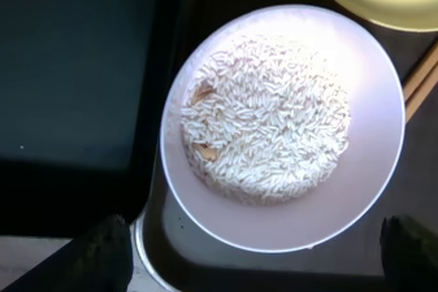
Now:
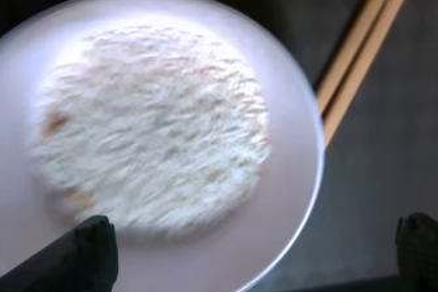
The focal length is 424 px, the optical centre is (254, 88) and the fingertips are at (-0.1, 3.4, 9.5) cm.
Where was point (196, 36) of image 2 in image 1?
[312, 51]
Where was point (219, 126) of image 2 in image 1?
[318, 119]
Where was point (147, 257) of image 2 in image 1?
[247, 208]
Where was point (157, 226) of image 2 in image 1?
[259, 186]
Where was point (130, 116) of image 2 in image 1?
[261, 98]
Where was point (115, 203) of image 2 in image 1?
[234, 161]
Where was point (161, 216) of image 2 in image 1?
[264, 179]
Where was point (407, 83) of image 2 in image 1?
out of view
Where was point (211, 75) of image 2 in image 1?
[318, 82]
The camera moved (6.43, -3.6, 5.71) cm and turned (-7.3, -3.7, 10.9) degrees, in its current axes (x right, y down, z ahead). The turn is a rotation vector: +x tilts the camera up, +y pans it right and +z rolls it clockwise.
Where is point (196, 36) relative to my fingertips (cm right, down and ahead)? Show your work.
Same point in image 1: (312, 51)
Lens distortion: small
Without the rotation = (312, 51) rotated by (7.3, 3.7, -10.9) degrees = (328, -18)
Shift in x = 328 - 196 = 132 px
Pixels from centre = 328 - 254 = 74 px
Depth = (focal length * move right - pixels from centre * move ahead) / shift = (424 * 6.43 - 74 * 5.71) / 132 = (2726.32 - 422.54) / 132 = 2303.78 / 132 = 17.5 cm
Right of the camera = (x - centre x) * depth / focal length = (196 - 254) * 17.5 / 424 = -2.4 cm
Down from the camera = (y - centre y) * depth / focal length = (36 - 88) * 17.5 / 424 = -2.1 cm
From the fingertips = (right, down, depth) - fingertips = (-2.4, -2.1, 17.5) - (-0.1, 3.4, 9.5) = (-2.3, -5.5, 8.0) cm
Between the fingers? no
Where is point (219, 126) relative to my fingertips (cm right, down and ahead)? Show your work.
Same point in image 1: (318, 119)
Lens distortion: small
Without the rotation = (318, 119) rotated by (7.3, 3.7, -10.9) degrees = (346, 50)
Shift in x = 346 - 219 = 127 px
Pixels from centre = 346 - 254 = 92 px
Depth = (focal length * move right - pixels from centre * move ahead) / shift = (424 * 6.43 - 92 * 5.71) / 127 = (2726.32 - 525.32) / 127 = 2201 / 127 = 17.3 cm
Right of the camera = (x - centre x) * depth / focal length = (219 - 254) * 17.3 / 424 = -1.4 cm
Down from the camera = (y - centre y) * depth / focal length = (126 - 88) * 17.3 / 424 = 1.6 cm
From the fingertips = (right, down, depth) - fingertips = (-1.4, 1.6, 17.3) - (-0.1, 3.4, 9.5) = (-1.3, -1.8, 7.8) cm
Between the fingers? no
